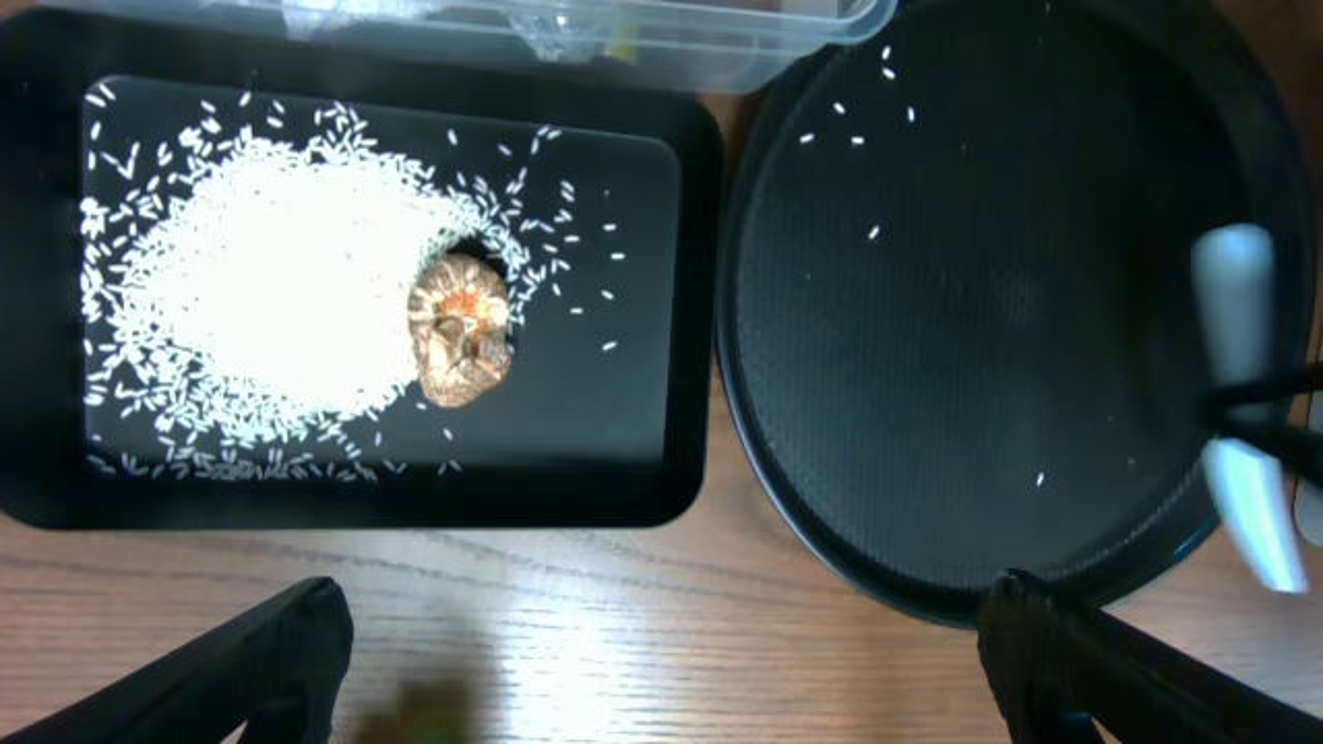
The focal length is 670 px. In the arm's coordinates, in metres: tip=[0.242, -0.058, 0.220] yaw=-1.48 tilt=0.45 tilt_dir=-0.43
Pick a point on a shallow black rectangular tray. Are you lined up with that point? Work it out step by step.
Shallow black rectangular tray: pixel (581, 441)
Spot straight below the gripper: (553, 409)
Gap right in the picture ~ 0.014 m
Gap up in the picture ~ -0.015 m
Picture right, in the arm's axes = (cos(yaw), sin(yaw)) = (cos(-1.48), sin(-1.48)) = (0.091, -0.996)
Picture up, in the arm's axes = (-sin(yaw), cos(yaw)) = (0.996, 0.091)
Move = gap right * picture right + gap up * picture up = 0.014 * (0.091, -0.996) + (-0.015) * (0.996, 0.091) = (-0.014, -0.015) m
Target = tip + move = (0.242, -0.058) + (-0.014, -0.015) = (0.228, -0.073) m
Length of the move = sqrt((-0.014)**2 + (-0.015)**2) = 0.021 m
Lined up (within 0.02 m)? 0.021 >= 0.02, so no
